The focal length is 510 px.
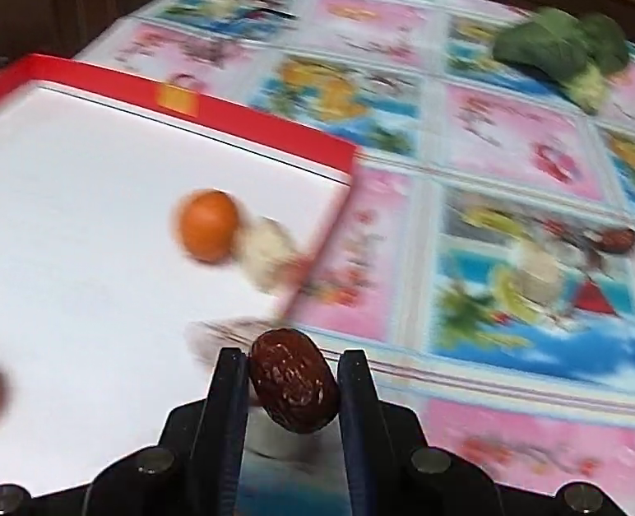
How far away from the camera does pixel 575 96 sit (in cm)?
41.4

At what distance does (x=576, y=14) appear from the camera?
107.0 cm

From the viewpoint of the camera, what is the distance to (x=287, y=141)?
0.957 ft

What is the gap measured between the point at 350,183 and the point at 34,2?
1.398 m

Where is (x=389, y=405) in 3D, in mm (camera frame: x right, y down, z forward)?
(15, 30, 100)

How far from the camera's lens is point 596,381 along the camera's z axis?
0.719 feet

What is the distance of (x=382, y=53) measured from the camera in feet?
1.461

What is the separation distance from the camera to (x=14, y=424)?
16.9cm

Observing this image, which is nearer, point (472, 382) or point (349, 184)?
point (472, 382)

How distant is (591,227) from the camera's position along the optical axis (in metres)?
0.297

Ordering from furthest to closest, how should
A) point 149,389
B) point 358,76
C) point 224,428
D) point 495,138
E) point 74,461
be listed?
point 358,76 → point 495,138 → point 149,389 → point 74,461 → point 224,428

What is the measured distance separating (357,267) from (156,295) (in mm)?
101

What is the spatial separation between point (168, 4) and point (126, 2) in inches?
41.28

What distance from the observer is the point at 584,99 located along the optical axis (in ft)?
1.329

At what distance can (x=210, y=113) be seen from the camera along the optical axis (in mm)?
302

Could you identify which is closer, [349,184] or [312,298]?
[312,298]

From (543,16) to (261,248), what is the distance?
1.306ft

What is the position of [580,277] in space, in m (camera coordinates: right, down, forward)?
(0.152, 0.013, 0.266)

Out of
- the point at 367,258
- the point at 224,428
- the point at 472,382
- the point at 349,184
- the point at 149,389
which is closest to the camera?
the point at 224,428

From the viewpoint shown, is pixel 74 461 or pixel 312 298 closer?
pixel 74 461

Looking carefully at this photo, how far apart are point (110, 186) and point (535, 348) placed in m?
0.243

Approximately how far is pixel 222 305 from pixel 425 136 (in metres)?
0.204

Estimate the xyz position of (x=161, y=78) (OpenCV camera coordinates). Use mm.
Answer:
(-124, -143, 376)
